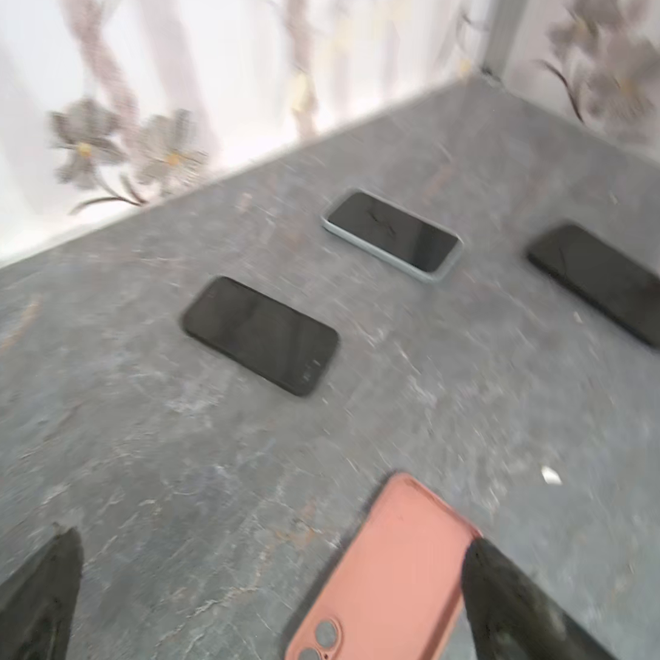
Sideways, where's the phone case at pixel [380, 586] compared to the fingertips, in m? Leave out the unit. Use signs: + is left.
-0.078
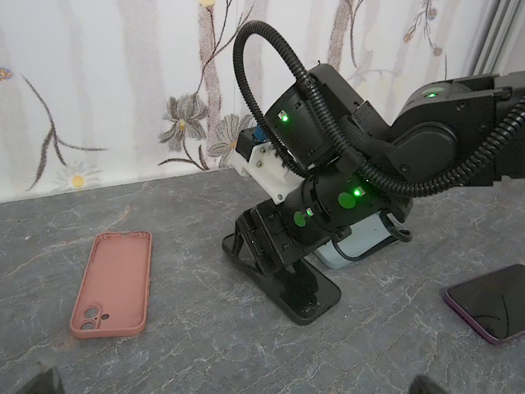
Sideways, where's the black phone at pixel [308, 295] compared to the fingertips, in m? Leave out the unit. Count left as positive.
-0.090
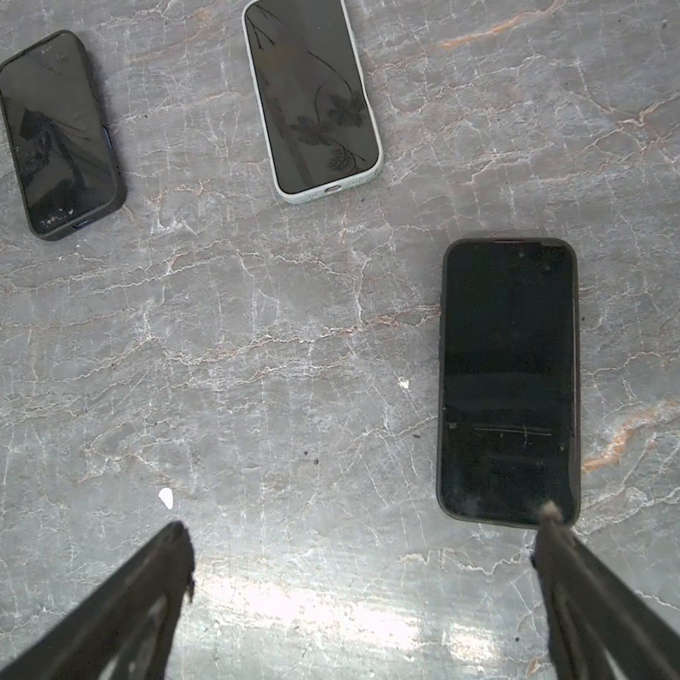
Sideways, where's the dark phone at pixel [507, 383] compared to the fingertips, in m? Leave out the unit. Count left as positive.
-0.085
